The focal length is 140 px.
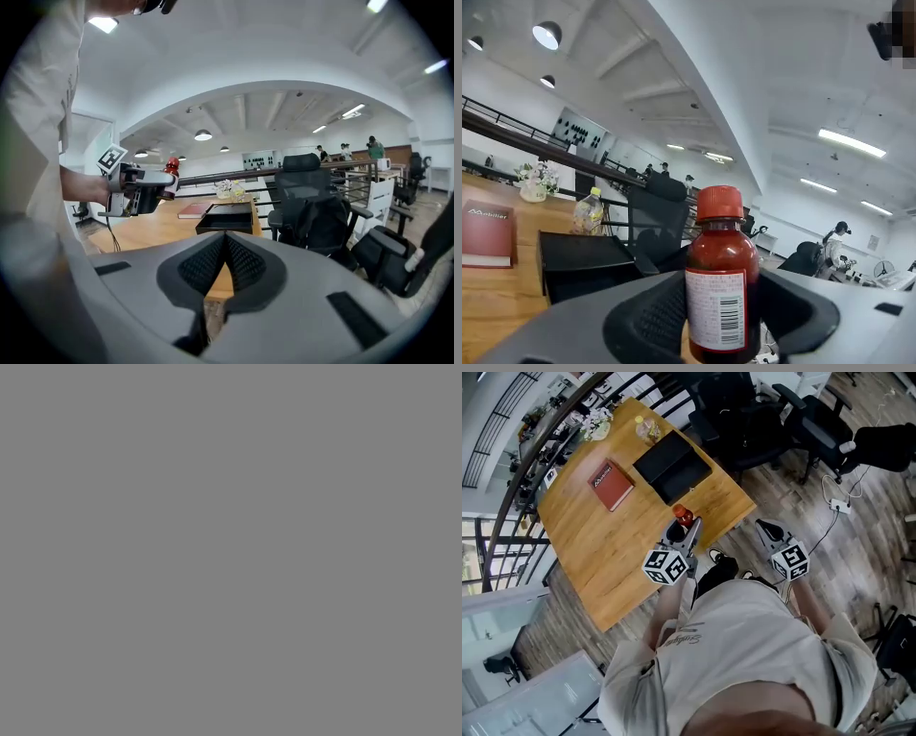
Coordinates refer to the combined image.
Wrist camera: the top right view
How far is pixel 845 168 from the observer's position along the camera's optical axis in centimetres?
262.4

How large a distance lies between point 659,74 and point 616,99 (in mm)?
2888

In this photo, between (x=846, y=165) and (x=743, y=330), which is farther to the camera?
(x=846, y=165)

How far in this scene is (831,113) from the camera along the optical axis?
1.841 meters

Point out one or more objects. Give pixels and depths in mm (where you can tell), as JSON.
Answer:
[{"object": "small dark-red bottle", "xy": [722, 280], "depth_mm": 63}, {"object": "box", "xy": [582, 260]}]

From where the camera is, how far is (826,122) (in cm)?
208.7

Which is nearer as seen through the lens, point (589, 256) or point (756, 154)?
point (589, 256)

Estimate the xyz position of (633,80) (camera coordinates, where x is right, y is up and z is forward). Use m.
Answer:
(-1.783, 3.065, 4.013)

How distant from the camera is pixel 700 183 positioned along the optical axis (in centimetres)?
615.2

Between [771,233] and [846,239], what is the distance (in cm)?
289.2

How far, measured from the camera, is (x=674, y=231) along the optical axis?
1.095 meters

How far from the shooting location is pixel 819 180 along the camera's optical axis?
382.6 centimetres

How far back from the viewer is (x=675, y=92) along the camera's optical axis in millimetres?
3754

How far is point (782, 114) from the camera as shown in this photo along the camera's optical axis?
268.6cm

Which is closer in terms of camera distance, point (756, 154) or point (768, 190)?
point (756, 154)

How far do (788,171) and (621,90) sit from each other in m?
6.666

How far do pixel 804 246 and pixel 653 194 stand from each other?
4.355ft

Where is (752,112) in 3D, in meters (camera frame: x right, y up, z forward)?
(1.108, 1.318, 2.374)
